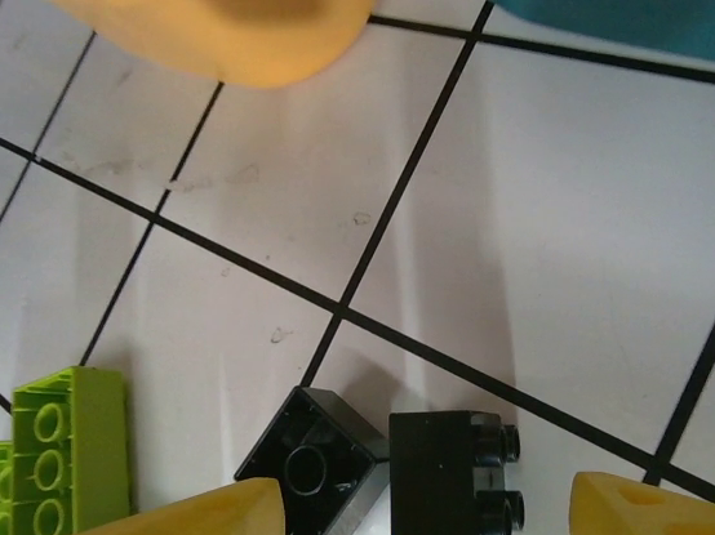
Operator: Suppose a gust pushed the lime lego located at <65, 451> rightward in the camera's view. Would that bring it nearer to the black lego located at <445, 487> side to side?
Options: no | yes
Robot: yes
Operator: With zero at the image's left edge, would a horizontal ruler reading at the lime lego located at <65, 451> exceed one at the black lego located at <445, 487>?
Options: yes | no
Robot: no
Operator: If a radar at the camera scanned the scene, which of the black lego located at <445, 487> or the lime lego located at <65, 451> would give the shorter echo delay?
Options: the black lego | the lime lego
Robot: the black lego
